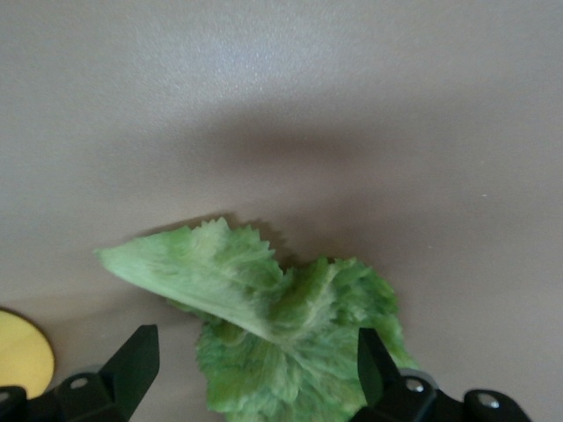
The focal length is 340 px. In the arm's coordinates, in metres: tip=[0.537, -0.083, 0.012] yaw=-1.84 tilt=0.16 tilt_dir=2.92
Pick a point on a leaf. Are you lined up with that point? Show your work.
Leaf: pixel (290, 326)
Spot straight below the gripper: (261, 336)
Offset right in the image ≈ 0.014 m
Offset up in the image ≈ 0.005 m
Image right, in the arm's axes = (cos(yaw), sin(yaw)) = (cos(-1.84), sin(-1.84)) = (-0.266, -0.964)
Image up, in the arm's axes = (-sin(yaw), cos(yaw)) = (0.964, -0.266)
Move = offset right * image right + offset up * image up = 0.014 * (-0.266, -0.964) + 0.005 * (0.964, -0.266) = (0.001, -0.015) m
New position = tip + move = (0.537, -0.083) + (0.001, -0.015) = (0.538, -0.098) m
Distance to move = sqrt(0.001^2 + (-0.015)^2) = 0.015 m
Lined up (within 0.02 m)? 0.015 < 0.02, so yes
